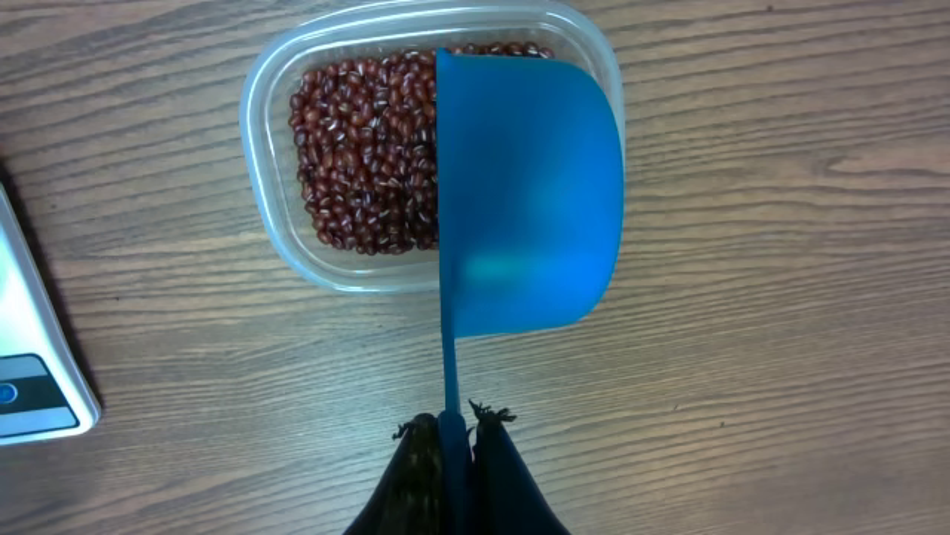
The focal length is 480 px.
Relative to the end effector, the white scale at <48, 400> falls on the left.
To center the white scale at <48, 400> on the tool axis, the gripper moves 247 millimetres left and 116 millimetres down.
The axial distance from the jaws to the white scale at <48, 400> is 146 millimetres.
